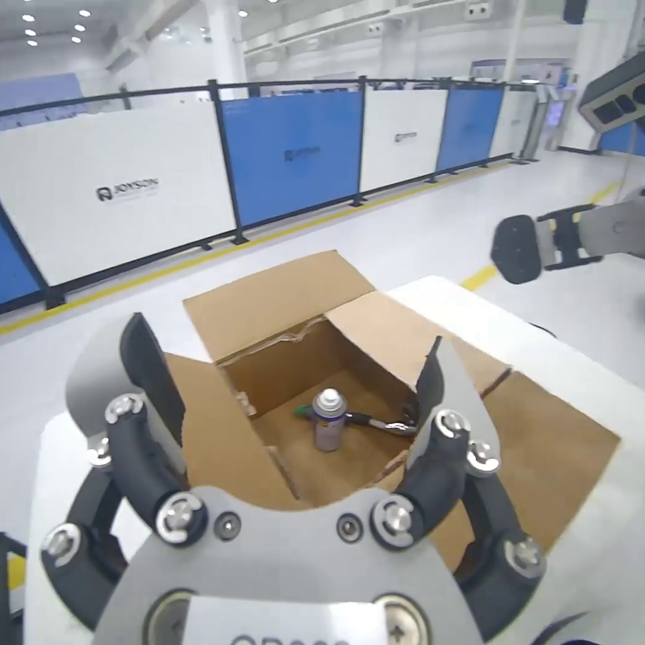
A gripper closing on the can needs an opening of about 4 cm.
The photo places the box at a depth of 45 cm.
A straight line from the box at pixel (x=305, y=325) to the can at pixel (x=330, y=404) would be 13 cm long.
